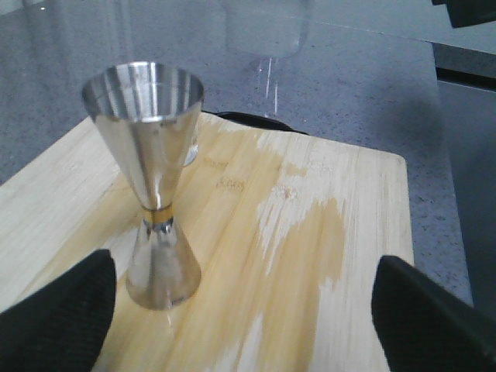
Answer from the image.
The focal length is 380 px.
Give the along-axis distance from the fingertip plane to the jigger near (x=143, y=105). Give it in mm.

65 mm.

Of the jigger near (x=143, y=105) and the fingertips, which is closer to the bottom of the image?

The fingertips.

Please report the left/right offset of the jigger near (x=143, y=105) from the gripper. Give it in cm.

Left 4.3 cm.

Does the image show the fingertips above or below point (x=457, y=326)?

Above.

